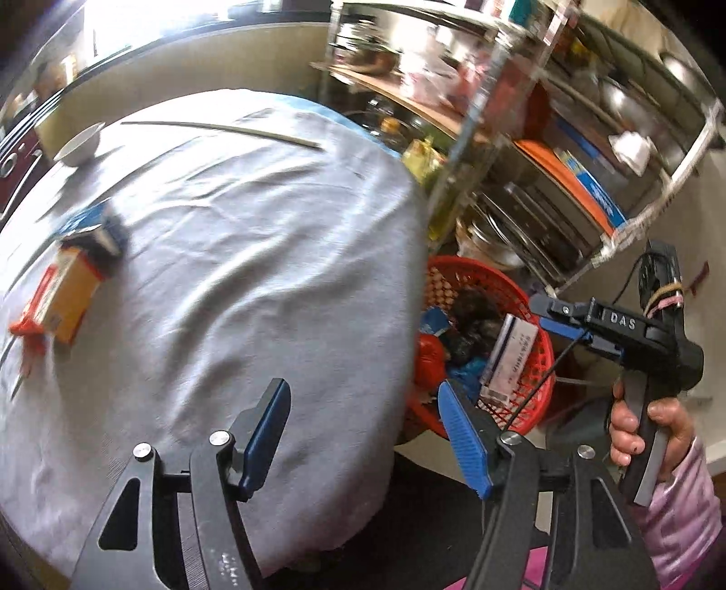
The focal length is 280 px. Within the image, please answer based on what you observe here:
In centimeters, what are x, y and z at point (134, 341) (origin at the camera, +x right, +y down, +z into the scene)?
(-19.0, 2.4, 17.5)

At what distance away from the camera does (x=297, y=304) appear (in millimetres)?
217

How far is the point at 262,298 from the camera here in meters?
0.214

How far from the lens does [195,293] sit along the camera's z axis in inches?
8.04

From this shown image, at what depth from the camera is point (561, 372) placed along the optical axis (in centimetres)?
82.8

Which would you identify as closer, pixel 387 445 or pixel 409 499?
pixel 387 445

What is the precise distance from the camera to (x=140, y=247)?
216 mm

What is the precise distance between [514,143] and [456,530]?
0.647m

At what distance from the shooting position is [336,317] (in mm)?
219

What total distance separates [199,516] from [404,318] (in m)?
0.202

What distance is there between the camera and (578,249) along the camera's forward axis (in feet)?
1.880

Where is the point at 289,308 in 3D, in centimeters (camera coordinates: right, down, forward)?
(-5.7, -0.3, 21.4)

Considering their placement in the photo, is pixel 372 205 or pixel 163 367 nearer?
pixel 163 367

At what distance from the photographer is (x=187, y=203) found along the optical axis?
252mm

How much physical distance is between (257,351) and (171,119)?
52.1 centimetres

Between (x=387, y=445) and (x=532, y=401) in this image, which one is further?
(x=532, y=401)

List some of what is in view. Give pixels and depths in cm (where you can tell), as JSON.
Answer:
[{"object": "dark blue box", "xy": [97, 231]}, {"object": "orange carton", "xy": [62, 291]}, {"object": "thin stick", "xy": [228, 128], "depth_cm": 33.6}, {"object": "cloth-covered table", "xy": [254, 235], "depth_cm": 24.4}, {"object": "metal rack", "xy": [641, 217]}, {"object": "white bowl", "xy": [79, 145]}]

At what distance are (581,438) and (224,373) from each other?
3.367 feet
